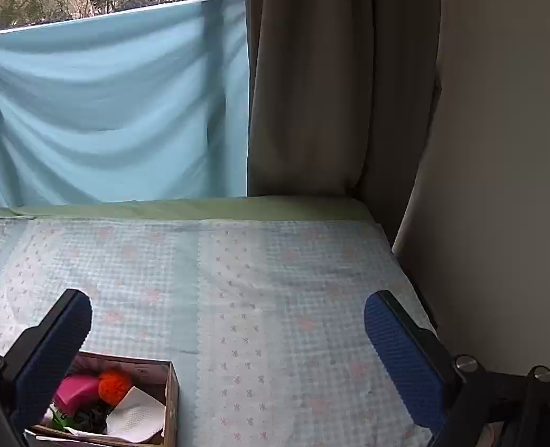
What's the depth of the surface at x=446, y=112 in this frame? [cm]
About 78 cm
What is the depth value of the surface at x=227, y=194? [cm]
About 126 cm
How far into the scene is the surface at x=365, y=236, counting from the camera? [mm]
About 885 mm
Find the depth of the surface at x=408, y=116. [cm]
About 87 cm
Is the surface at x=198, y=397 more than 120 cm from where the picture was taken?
No
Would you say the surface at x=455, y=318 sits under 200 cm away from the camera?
Yes
